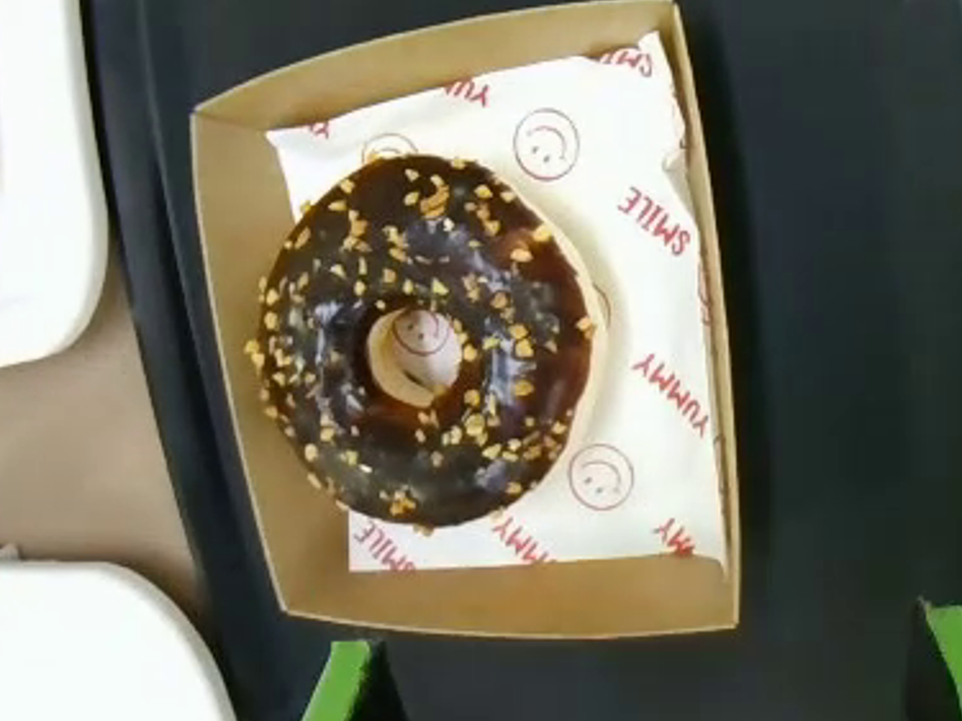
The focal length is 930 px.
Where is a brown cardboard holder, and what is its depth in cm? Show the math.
Location: (642, 596)
Endpoints: (433, 29), (508, 635)
Size in pixels = sqrt((508 - 433)^2 + (635 - 29)^2) = 611 px
Physical size: about 15.6 cm
Distance from the camera = focal length * physical size / size in pixels = 930 * 15.6 / 611 = 23.7 cm
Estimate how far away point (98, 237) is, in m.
0.262
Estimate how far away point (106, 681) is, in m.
0.328
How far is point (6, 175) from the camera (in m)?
0.291
